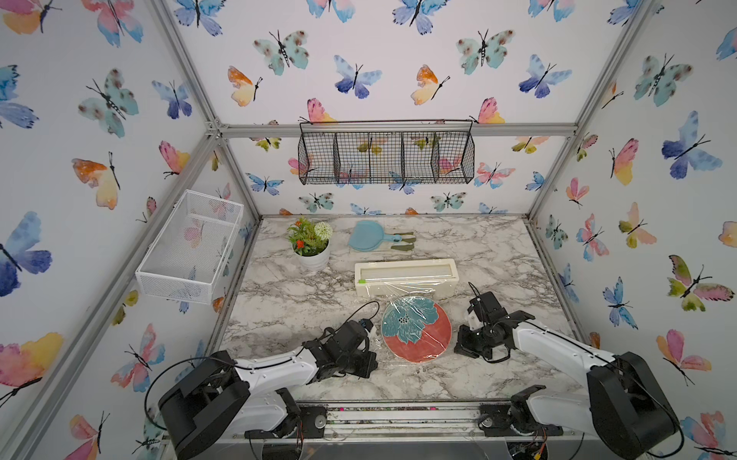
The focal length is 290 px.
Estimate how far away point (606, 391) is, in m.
0.419
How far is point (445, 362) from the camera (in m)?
0.854
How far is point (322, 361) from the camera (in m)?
0.619
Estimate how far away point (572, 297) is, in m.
1.022
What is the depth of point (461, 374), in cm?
83.4
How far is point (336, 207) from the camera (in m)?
1.246
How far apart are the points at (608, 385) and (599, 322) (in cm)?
67.4
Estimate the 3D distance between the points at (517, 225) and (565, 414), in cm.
80.8
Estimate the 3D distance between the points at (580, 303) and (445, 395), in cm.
58.6
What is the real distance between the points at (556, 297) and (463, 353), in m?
0.444
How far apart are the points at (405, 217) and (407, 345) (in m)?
0.554
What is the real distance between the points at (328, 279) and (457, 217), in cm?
60.1
